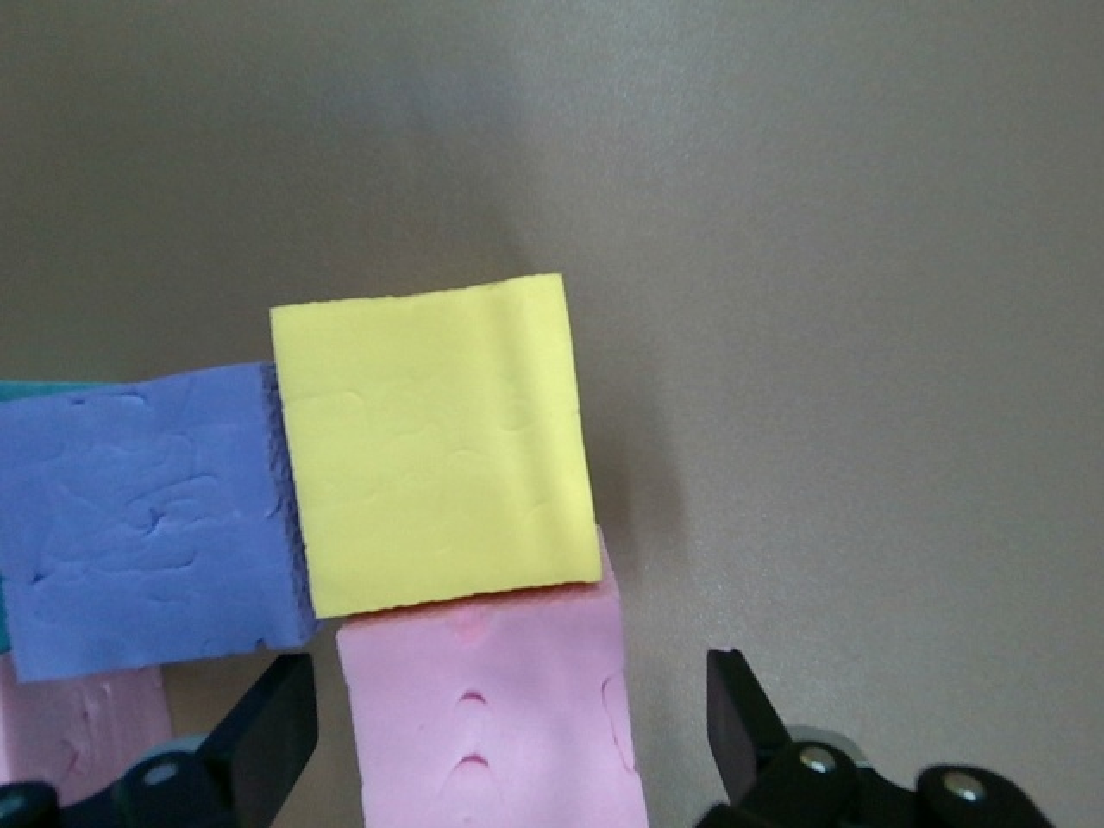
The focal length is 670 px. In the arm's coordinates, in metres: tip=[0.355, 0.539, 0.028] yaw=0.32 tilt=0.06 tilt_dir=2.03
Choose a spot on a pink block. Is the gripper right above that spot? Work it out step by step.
Pink block: pixel (492, 702)
Where the gripper would land: (511, 659)
Error right in the image ≈ -0.003 m
Error up in the image ≈ 0.002 m
Image right, in the arm's axes = (cos(yaw), sin(yaw)) = (cos(0.32), sin(0.32)) = (0.949, 0.315)
Image up, in the arm's axes = (-sin(yaw), cos(yaw)) = (-0.315, 0.949)
Move = error right × image right + error up × image up = -0.003 × (0.949, 0.315) + 0.002 × (-0.315, 0.949) = (-0.003, 0.001) m
Target = tip + move = (0.355, 0.539) + (-0.003, 0.001) = (0.352, 0.540) m
Length of the move = √((-0.003)² + 0.001²) = 0.003 m
Lined up (within 0.02 m)? 0.003 < 0.02, so yes
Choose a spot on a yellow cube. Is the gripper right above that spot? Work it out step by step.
Yellow cube: pixel (435, 435)
Where the gripper would land: (511, 659)
Error right in the image ≈ -0.012 m
Error up in the image ≈ 0.058 m
Image right, in the arm's axes = (cos(yaw), sin(yaw)) = (cos(0.32), sin(0.32)) = (0.949, 0.315)
Image up, in the arm's axes = (-sin(yaw), cos(yaw)) = (-0.315, 0.949)
Move = error right × image right + error up × image up = -0.012 × (0.949, 0.315) + 0.058 × (-0.315, 0.949) = (-0.030, 0.051) m
Target = tip + move = (0.355, 0.539) + (-0.030, 0.051) = (0.325, 0.590) m
Length of the move = √((-0.030)² + 0.051²) = 0.059 m
Lined up (within 0.02 m)? 0.059 ≥ 0.02, so no
